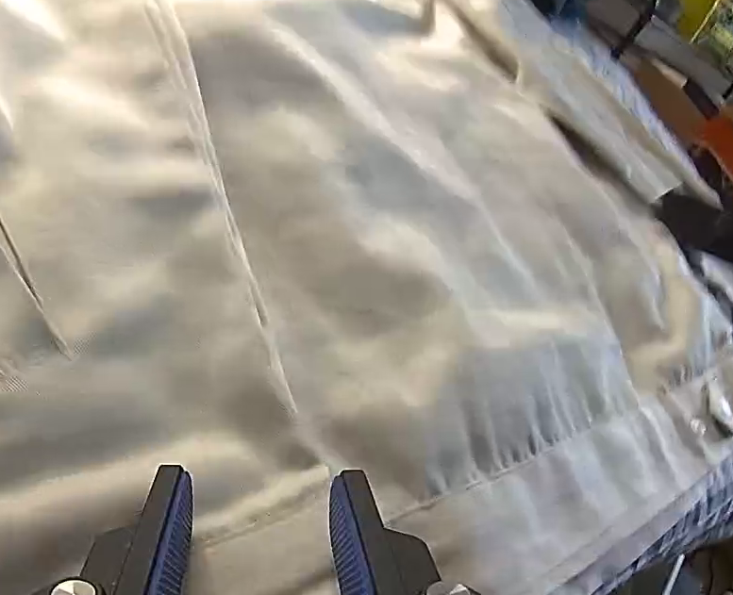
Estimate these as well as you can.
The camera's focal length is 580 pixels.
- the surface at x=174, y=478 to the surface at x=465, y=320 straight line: 5.7 inches
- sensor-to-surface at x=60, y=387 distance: 5.4 inches
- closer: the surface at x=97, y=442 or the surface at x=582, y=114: the surface at x=97, y=442
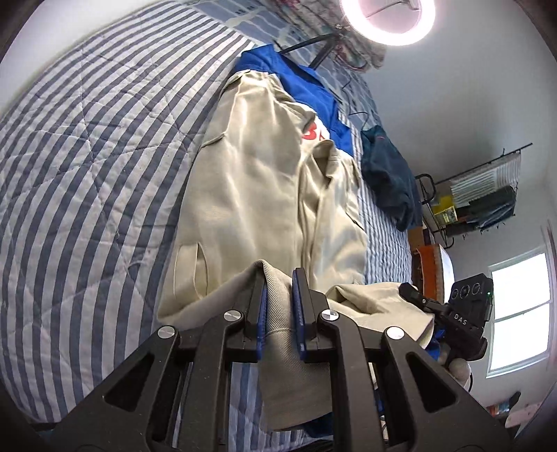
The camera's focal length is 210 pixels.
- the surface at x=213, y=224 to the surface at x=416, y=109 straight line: 81.6 inches
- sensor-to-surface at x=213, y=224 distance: 7.1 inches
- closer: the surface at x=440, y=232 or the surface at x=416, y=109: the surface at x=416, y=109
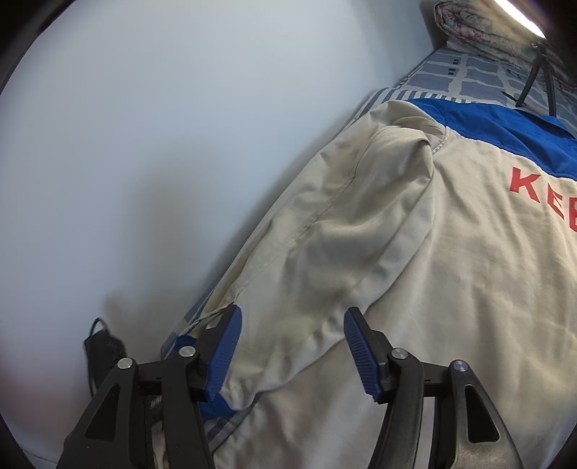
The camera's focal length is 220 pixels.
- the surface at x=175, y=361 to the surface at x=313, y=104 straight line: 13.3 inches
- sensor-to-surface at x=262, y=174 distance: 10.7 inches
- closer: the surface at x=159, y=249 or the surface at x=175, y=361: the surface at x=175, y=361
